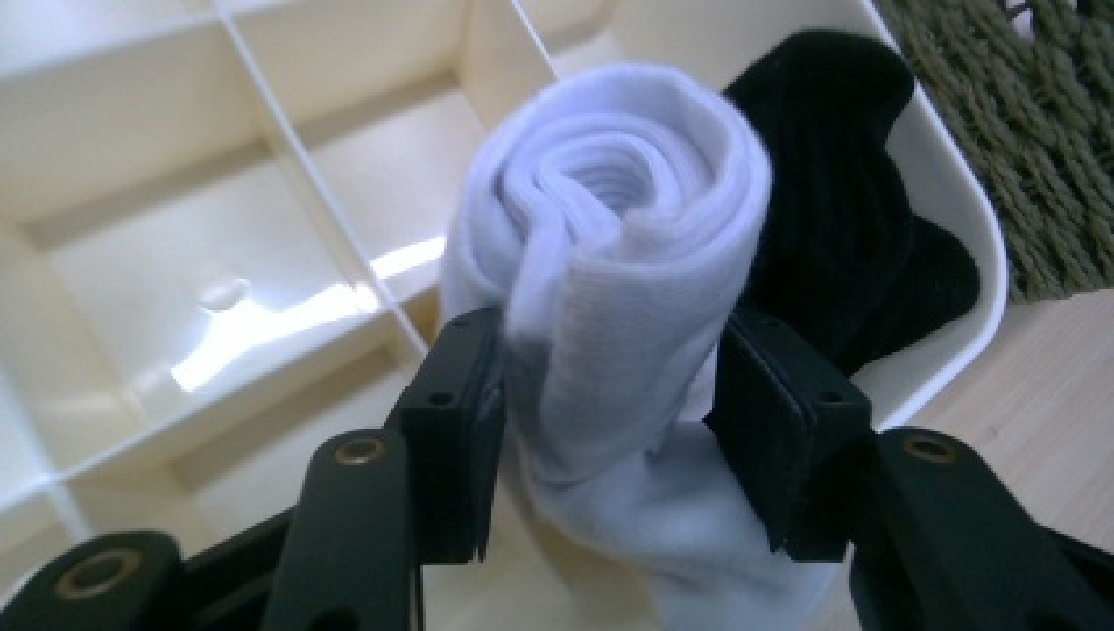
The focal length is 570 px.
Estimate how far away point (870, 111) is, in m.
0.118
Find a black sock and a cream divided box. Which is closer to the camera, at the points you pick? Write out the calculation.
Black sock: at (852, 248), depth ≈ 10.9 cm
Cream divided box: at (158, 159), depth ≈ 13.3 cm
Comparison: 10.9 < 13.3
Closer: black sock
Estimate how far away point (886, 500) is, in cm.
6.2
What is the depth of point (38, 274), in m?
0.126
